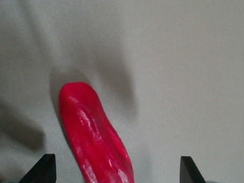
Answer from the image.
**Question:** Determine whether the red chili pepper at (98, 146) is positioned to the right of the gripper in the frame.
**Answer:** no

